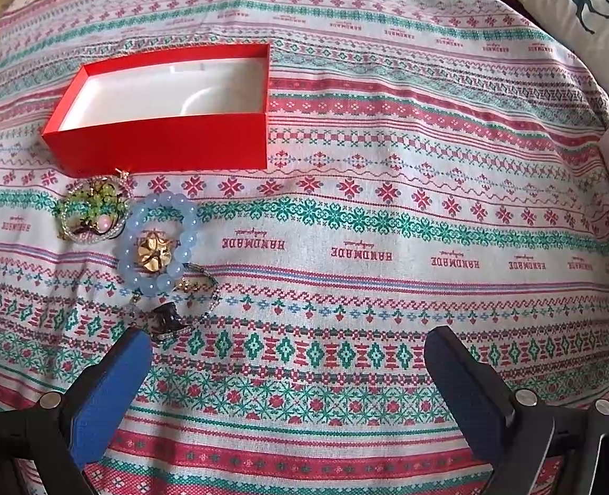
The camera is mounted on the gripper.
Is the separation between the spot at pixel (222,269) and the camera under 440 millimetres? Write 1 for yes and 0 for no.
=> 1
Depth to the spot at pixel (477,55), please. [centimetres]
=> 33.4 centimetres
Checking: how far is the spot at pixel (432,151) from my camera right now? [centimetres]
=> 26.1 centimetres
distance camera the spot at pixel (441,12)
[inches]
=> 13.8 inches
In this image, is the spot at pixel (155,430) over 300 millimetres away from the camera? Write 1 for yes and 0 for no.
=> 0
